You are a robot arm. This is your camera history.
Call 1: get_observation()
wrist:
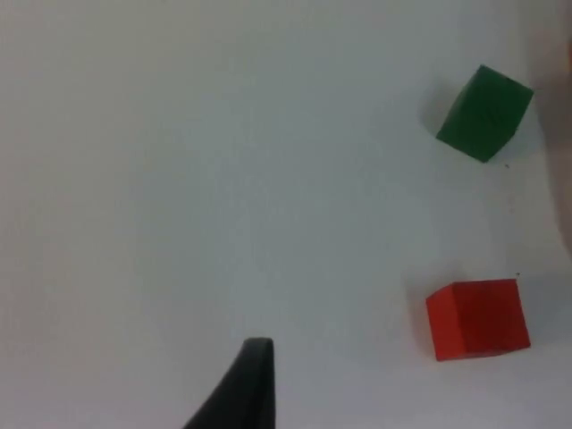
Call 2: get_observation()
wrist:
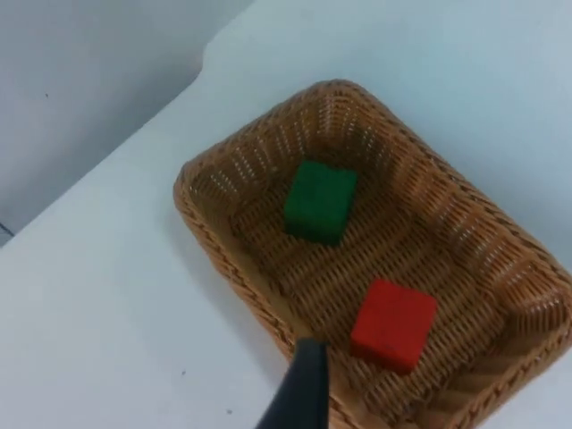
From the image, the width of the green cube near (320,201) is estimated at 0.05 m.
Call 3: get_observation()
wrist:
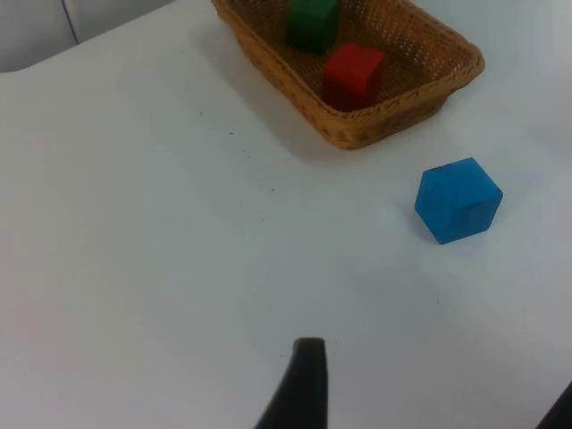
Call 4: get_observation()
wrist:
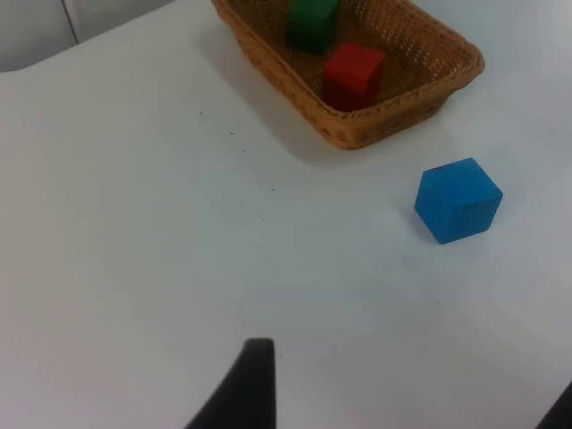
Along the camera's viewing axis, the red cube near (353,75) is 0.56 m out.
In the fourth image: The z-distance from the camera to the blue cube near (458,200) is 0.46 m.
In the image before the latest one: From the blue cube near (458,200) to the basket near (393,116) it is 0.11 m.
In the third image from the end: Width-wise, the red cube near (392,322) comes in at 0.05 m.
